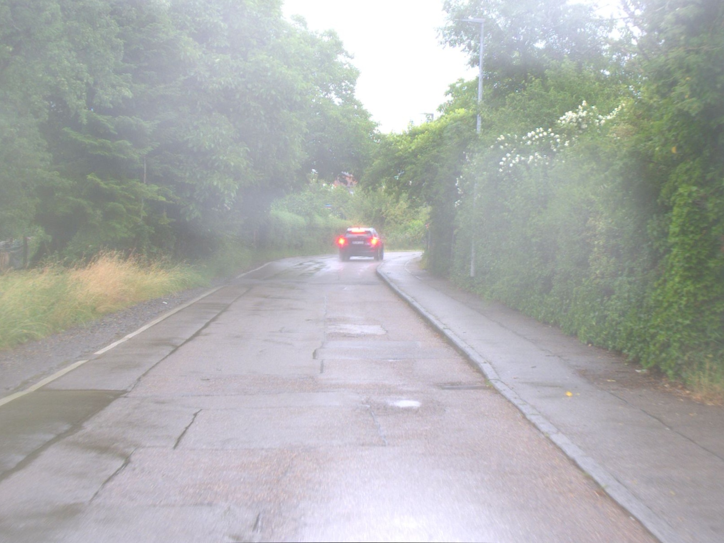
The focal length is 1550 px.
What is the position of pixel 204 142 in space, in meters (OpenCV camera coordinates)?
(-4.09, -3.33, 40.31)

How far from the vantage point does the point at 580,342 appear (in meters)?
20.2

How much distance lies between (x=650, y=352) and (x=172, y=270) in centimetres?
2386

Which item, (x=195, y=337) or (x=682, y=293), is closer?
(x=682, y=293)

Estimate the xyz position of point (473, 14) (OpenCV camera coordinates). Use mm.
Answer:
(2551, -5842, 35470)

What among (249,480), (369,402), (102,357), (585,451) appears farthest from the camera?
(102,357)

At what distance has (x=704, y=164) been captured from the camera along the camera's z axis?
15018mm

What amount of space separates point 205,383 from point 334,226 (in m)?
63.5

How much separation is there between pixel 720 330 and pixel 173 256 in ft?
87.4

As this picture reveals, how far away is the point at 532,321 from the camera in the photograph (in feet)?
80.0

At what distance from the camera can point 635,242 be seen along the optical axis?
17.9 meters

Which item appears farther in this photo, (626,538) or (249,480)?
(249,480)

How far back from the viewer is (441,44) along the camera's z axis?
124 feet

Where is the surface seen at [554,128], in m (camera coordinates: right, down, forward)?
(3.19, -2.35, 25.67)

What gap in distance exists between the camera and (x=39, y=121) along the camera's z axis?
33.4m

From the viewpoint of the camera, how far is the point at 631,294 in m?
18.0

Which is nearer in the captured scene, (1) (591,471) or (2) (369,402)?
(1) (591,471)

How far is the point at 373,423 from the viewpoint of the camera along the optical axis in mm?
12503

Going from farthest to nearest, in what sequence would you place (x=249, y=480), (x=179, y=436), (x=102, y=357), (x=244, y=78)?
1. (x=244, y=78)
2. (x=102, y=357)
3. (x=179, y=436)
4. (x=249, y=480)

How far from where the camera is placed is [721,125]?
14654 mm

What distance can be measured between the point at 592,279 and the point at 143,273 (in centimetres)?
1430

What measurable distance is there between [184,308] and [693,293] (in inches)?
620

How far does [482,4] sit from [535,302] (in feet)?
39.5
